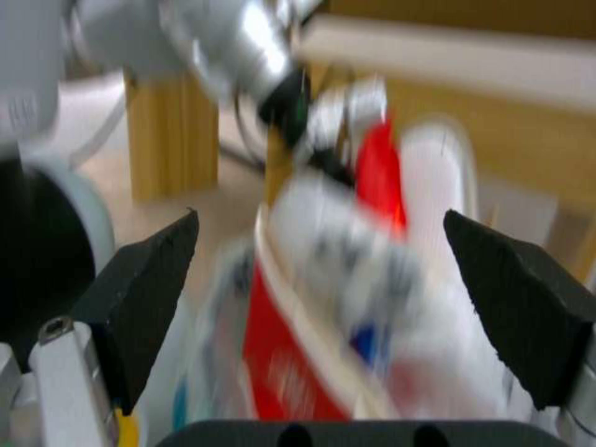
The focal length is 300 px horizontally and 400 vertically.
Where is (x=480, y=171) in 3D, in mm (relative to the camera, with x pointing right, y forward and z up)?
(270, 442, 58)

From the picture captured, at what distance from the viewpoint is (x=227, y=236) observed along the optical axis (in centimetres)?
108.2

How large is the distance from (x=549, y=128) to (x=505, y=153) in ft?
0.169

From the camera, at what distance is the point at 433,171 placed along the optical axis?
256 millimetres

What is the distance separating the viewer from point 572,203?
1.268ft

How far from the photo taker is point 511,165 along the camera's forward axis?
418 mm

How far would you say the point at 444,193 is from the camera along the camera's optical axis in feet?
0.811

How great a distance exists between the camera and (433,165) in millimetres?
257

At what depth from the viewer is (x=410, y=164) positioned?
26.6 cm

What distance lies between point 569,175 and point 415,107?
0.211m

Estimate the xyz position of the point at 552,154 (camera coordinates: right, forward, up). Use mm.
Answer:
(332, 388, 67)

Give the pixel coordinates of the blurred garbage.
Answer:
[347, 279]

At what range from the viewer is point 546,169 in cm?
39.5

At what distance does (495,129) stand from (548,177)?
0.081m
